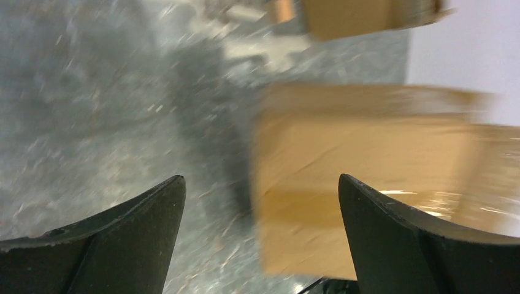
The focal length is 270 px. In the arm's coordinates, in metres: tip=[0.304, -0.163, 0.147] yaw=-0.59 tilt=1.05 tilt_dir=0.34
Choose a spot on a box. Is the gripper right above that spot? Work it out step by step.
Box: pixel (338, 18)
Where the gripper would land: (154, 157)
Gap right in the picture ≈ 0.222 m
Gap up in the picture ≈ 0.162 m
Picture right, in the arm's axes = (cos(yaw), sin(yaw)) = (cos(-0.59), sin(-0.59)) = (0.831, -0.556)
Picture up, in the arm's axes = (-sin(yaw), cos(yaw)) = (0.556, 0.831)
Move = gap right × picture right + gap up × picture up = 0.222 × (0.831, -0.556) + 0.162 × (0.556, 0.831) = (0.275, 0.011) m
New position = tip + move = (0.304, -0.163) + (0.275, 0.011) = (0.579, -0.152) m
Length of the move = √(0.275² + 0.011²) = 0.275 m
Lined up (within 0.02 m)? 0.275 ≥ 0.02, so no
